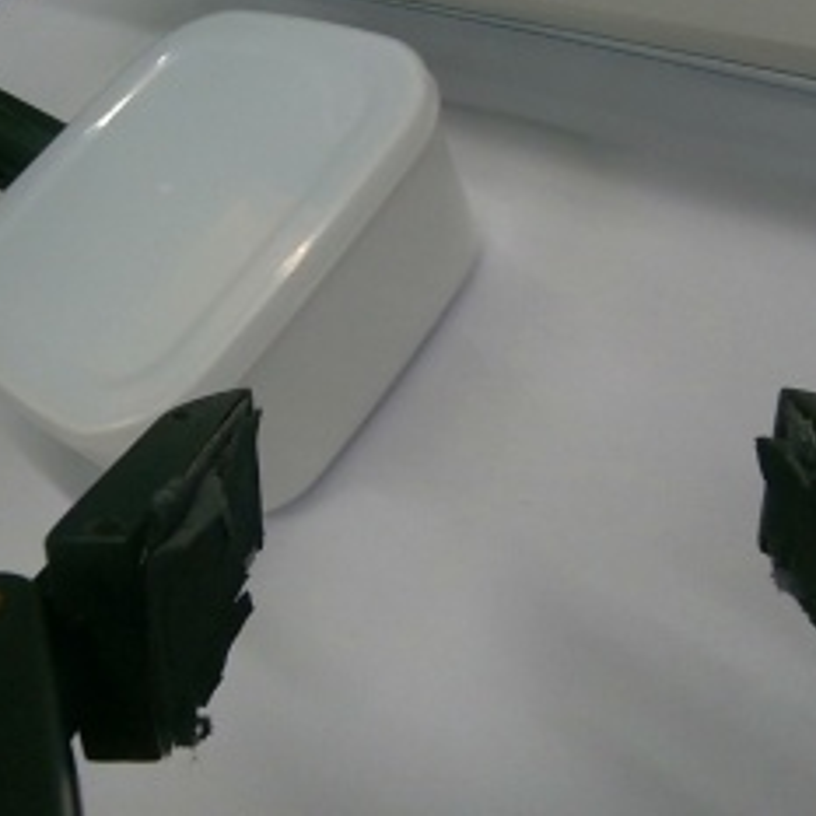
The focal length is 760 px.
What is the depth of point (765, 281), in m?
0.199
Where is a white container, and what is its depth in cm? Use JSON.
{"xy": [229, 243], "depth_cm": 17.3}
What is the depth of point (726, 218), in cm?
21.2
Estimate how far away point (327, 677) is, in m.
0.183
